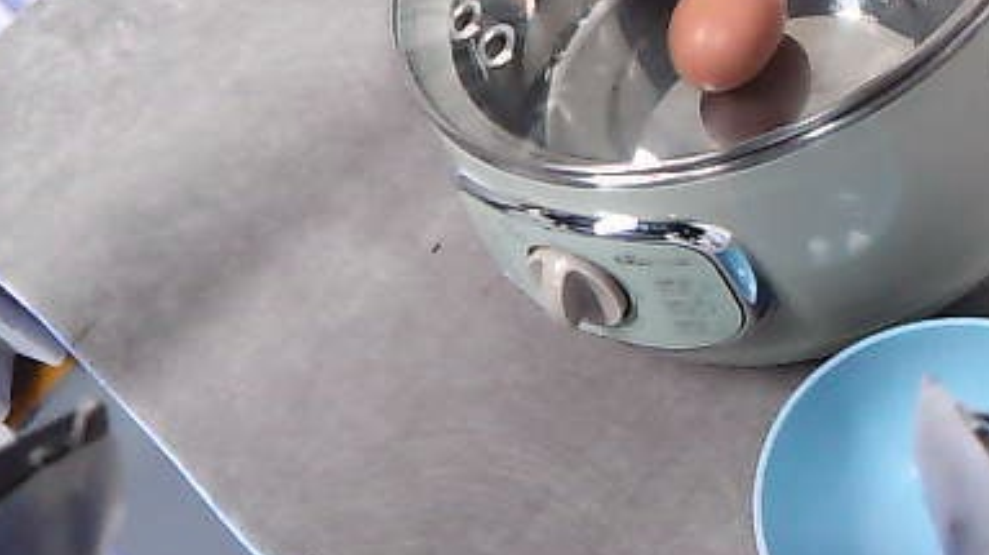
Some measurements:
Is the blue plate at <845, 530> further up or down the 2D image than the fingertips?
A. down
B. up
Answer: A.
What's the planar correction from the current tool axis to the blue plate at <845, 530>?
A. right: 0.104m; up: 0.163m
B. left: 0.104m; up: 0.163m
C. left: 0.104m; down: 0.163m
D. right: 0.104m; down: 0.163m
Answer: D.
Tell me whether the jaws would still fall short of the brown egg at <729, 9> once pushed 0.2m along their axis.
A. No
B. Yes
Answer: B.
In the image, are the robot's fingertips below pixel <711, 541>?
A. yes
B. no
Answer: B.
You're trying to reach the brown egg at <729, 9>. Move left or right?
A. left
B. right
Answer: B.
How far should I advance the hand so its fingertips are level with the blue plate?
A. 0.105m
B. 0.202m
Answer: B.
